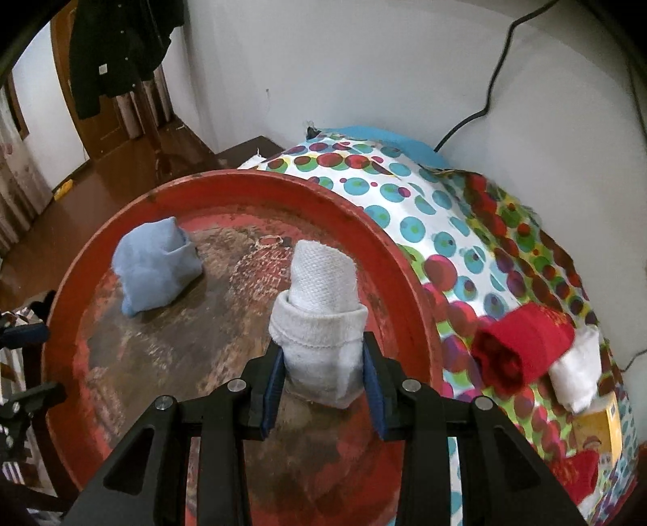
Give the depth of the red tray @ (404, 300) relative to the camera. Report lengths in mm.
Around 155 millimeters.
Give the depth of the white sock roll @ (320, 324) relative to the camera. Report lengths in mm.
Around 94 millimeters.
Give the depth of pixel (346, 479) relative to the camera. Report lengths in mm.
Around 117 millimeters.
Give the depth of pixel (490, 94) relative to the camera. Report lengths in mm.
Around 160 millimeters.
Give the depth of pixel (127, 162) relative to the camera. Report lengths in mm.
Around 1364 millimeters.
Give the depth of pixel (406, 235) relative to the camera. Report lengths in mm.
Around 206 millimeters.
